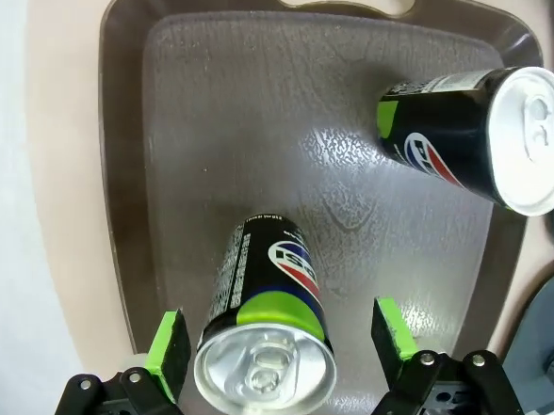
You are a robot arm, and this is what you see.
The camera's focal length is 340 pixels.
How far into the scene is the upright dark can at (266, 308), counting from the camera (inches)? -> Approximately 4.5 in.
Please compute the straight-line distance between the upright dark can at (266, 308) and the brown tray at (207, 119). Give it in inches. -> I get 5.1 in.
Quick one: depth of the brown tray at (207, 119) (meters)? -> 0.202 m from the camera.
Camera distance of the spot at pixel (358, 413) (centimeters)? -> 28.5 cm, roughly.
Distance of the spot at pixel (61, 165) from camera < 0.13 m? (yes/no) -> No
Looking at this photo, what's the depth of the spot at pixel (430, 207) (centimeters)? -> Its depth is about 22.2 cm.
